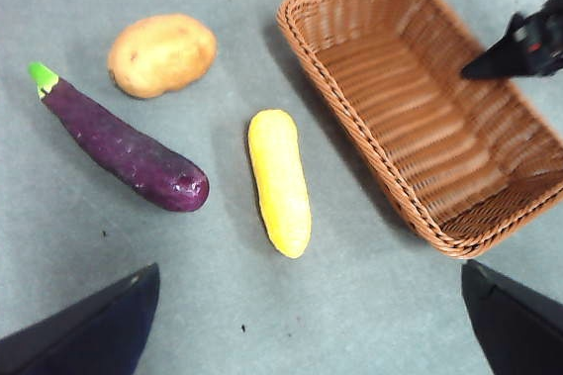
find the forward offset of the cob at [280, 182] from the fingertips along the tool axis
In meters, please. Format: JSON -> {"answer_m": 0.224}
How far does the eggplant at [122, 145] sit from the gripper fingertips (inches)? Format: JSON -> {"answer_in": 10.0}
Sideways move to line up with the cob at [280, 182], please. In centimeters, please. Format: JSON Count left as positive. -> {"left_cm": 2.5}
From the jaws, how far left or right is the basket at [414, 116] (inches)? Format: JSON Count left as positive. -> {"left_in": -4.3}
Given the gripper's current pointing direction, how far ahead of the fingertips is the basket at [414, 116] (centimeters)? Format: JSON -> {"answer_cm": 36.8}
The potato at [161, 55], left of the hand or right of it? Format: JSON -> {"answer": "left"}
